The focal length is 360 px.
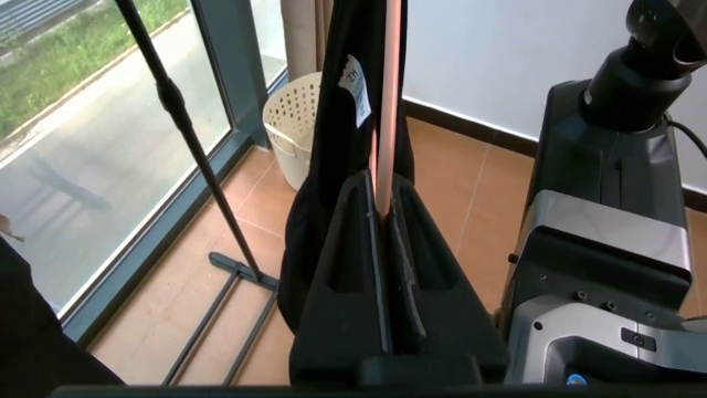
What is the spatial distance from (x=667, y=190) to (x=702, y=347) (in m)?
0.177

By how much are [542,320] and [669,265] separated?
0.137 metres

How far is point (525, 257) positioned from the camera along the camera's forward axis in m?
0.403

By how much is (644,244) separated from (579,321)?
108 mm

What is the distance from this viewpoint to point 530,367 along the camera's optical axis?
32.0 centimetres

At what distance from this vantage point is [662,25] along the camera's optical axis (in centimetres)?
35.4

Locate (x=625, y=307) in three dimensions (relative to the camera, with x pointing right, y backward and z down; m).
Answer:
(0.276, -0.355, 0.110)

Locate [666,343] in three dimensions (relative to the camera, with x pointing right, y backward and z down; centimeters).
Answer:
(28.4, -31.8, 13.1)

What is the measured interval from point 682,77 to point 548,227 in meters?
0.218

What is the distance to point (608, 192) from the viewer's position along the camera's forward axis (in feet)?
1.335

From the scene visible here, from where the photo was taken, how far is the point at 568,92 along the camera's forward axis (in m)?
0.506

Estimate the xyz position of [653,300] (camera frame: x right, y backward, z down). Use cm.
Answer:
(30.4, -35.6, 10.3)

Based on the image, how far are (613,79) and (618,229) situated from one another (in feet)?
0.602

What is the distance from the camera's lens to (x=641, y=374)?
313 mm

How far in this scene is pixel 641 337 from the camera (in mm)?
325

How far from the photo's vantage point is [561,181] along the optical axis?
42.8 cm

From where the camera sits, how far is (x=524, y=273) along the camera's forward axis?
39.7 cm

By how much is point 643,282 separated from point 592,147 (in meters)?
0.173
